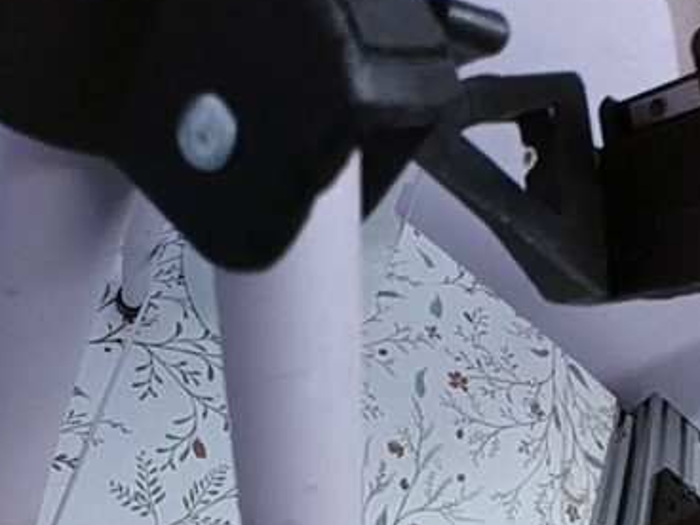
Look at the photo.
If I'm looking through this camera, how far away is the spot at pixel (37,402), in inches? 3 inches
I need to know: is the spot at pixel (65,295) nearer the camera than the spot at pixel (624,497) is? yep
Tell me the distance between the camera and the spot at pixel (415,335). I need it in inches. 19 inches
